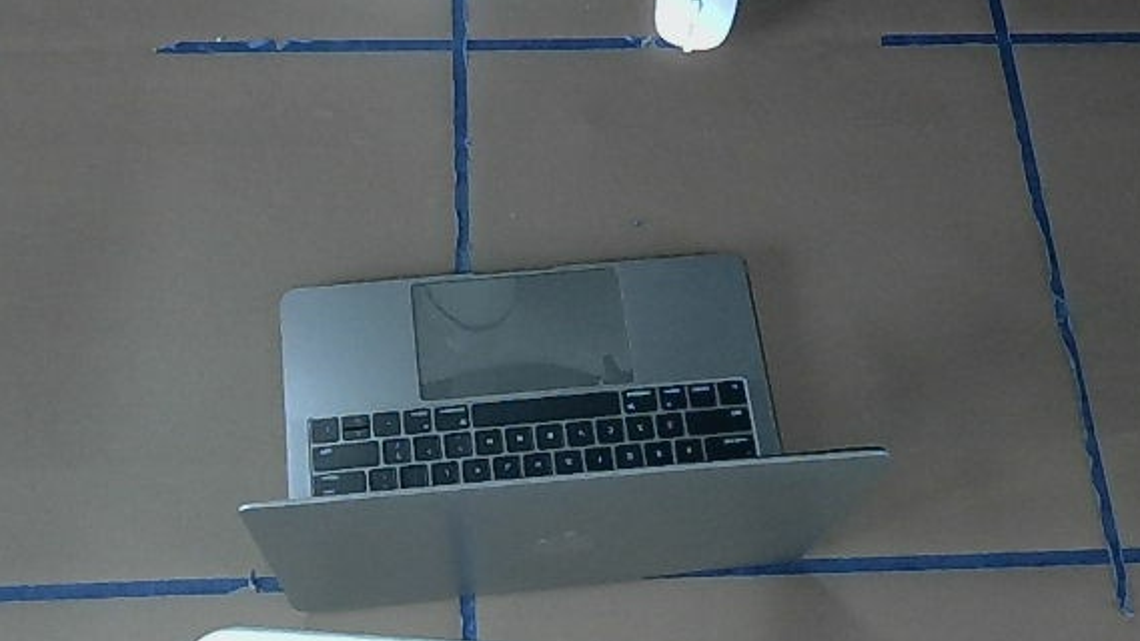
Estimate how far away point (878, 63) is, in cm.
101.1
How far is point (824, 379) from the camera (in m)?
0.90
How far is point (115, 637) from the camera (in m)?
0.81
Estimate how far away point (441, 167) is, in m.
0.96
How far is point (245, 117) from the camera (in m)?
0.96
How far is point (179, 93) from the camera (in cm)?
97.0
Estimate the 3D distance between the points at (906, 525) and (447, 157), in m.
0.40
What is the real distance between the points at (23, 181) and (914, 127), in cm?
61.9
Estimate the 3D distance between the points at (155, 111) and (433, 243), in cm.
22.2
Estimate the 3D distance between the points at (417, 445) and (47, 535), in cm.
23.0
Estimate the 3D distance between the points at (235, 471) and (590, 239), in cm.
28.1
